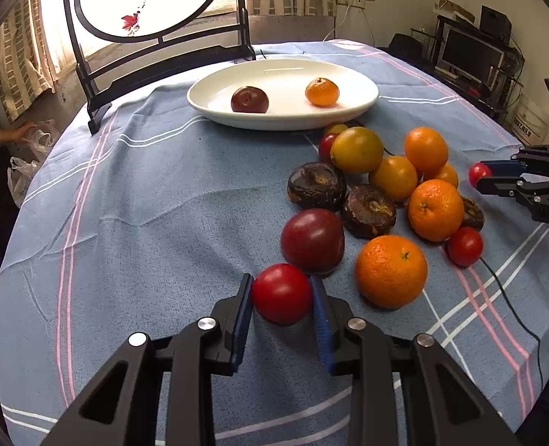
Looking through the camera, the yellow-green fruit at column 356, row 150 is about 6.0 in away.
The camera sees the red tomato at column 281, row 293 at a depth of 4.1 in.
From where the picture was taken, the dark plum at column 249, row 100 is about 8.4 in away.
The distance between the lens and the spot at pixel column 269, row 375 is 4.0 in.
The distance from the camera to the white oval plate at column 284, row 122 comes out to 7.7 in.
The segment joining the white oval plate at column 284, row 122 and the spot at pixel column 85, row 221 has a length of 8.7 in.
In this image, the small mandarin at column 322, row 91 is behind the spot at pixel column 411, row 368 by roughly 7.3 in.
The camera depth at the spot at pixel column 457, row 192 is 5.0 in.
